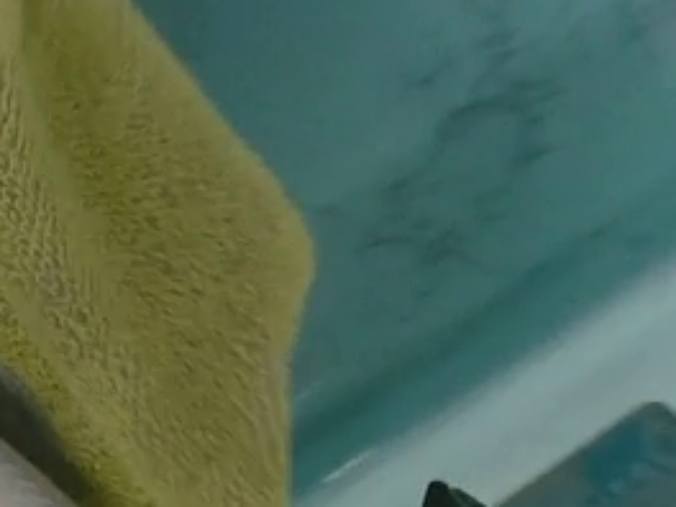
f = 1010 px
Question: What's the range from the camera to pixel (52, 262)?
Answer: 14.4 centimetres

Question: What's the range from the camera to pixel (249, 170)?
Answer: 15.7 centimetres

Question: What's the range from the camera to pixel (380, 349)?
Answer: 21.6 centimetres

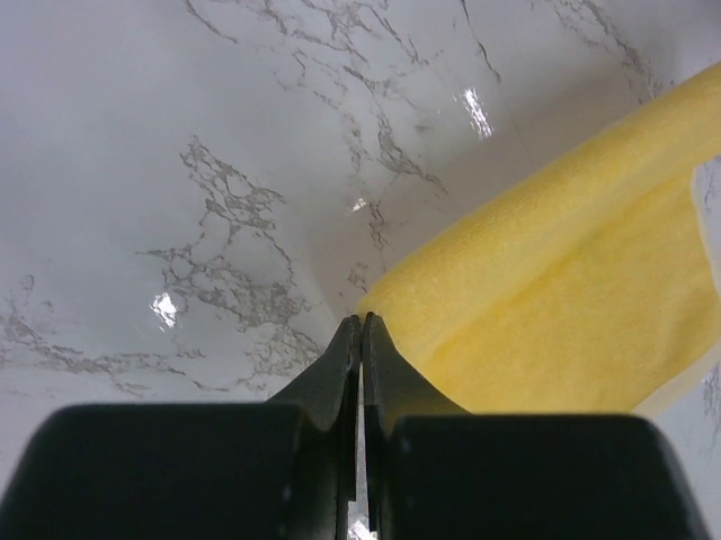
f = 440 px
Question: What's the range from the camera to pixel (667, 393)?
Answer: 30.9 centimetres

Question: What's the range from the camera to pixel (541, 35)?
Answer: 24.0 centimetres

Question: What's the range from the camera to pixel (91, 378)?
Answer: 19.4 centimetres

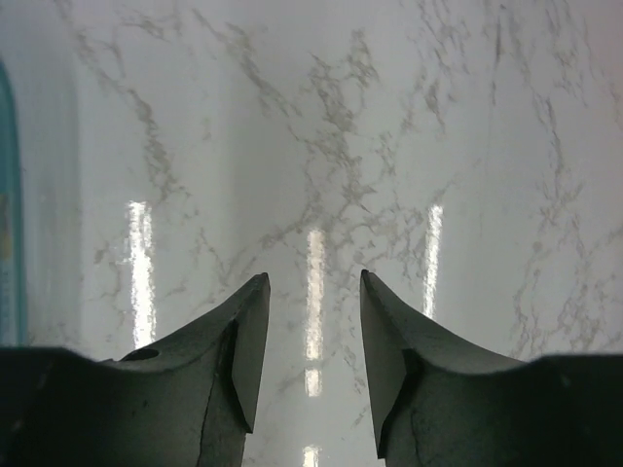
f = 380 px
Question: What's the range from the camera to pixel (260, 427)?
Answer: 36.5 centimetres

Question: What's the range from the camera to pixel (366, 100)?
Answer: 35.3 centimetres

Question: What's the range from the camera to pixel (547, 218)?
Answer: 43.3 centimetres

